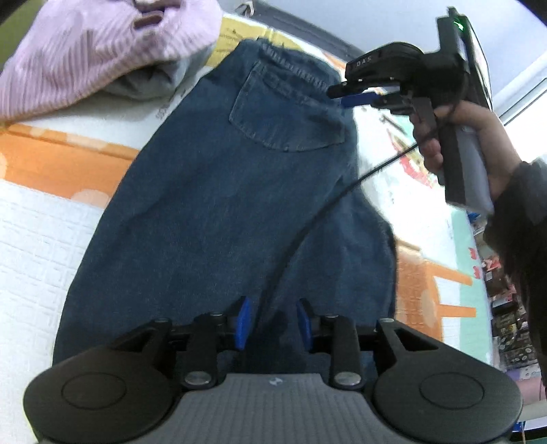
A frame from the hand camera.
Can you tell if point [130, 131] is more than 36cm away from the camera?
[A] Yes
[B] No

[B]

